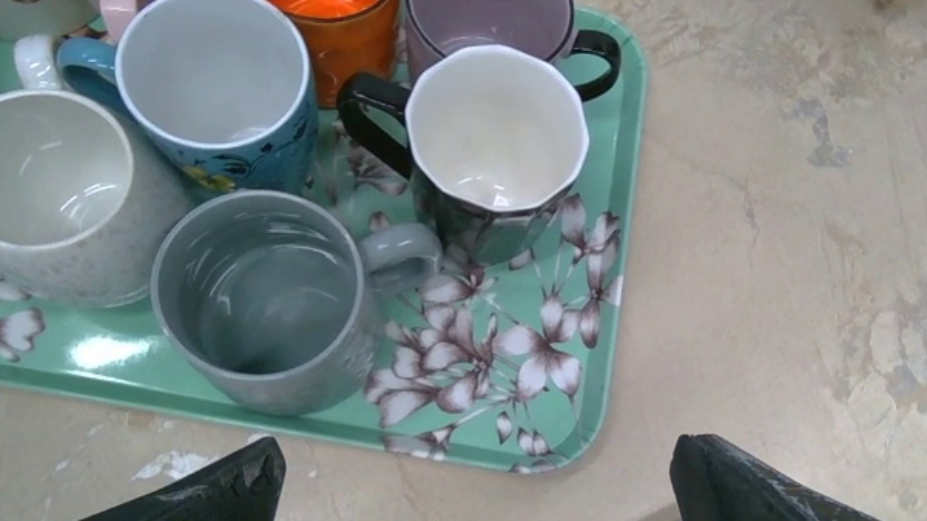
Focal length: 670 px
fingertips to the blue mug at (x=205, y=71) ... 26.3 centimetres
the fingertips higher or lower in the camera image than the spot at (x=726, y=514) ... higher
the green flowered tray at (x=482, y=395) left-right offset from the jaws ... left 1.8 centimetres
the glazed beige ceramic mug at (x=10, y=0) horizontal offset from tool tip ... left 26.9 centimetres
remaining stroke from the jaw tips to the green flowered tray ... 15.4 centimetres
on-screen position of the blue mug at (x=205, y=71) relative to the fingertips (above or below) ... above
